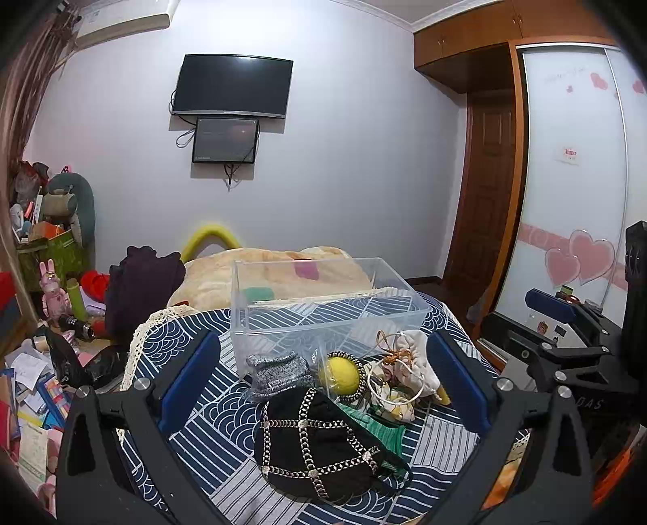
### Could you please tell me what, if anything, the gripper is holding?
Nothing, it's empty

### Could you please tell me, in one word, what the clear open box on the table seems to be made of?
Plastic

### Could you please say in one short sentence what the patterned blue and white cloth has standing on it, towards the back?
A clear, open box is standing on the blue and white cloth.

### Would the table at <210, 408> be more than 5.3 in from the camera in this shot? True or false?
true

